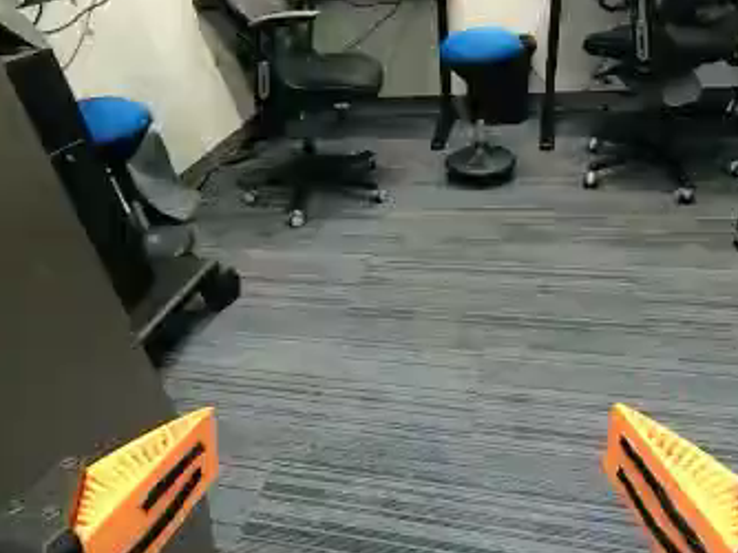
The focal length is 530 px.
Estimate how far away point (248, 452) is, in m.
1.276
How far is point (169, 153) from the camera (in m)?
2.449
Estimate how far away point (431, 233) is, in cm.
203.4
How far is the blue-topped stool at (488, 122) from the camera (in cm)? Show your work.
True span ≈ 60.5 cm
Endpoints: (488, 27), (488, 184)
Span in pixels = 184 - 27 = 157 px
Depth = focal length × true span / span in pixels = 530 × 60.5 / 157 = 204.2 cm
